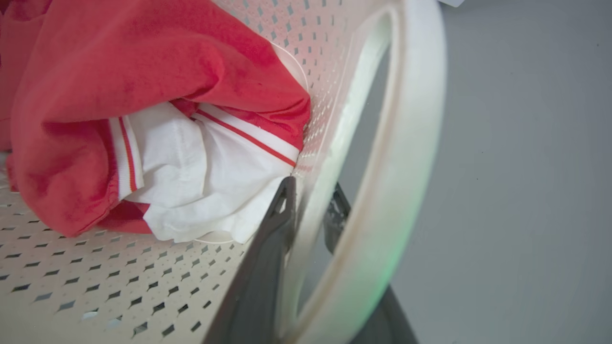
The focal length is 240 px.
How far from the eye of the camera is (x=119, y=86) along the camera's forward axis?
144 millimetres

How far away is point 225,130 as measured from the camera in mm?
217

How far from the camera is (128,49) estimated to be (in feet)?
0.487
